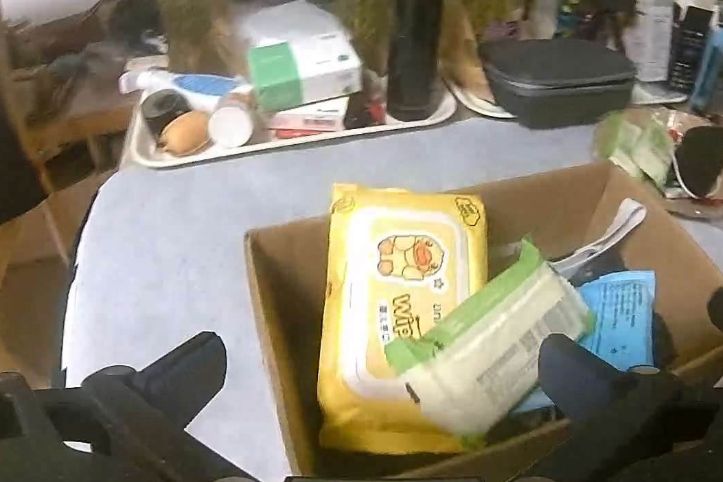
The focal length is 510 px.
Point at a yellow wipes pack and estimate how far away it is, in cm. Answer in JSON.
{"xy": [408, 257], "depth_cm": 25.5}
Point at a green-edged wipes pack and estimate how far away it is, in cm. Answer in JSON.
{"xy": [469, 369], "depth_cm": 21.9}
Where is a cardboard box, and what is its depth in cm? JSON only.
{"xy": [560, 208], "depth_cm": 35.0}
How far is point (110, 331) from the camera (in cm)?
42.3
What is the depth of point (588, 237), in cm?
37.6
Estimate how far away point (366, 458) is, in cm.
24.2
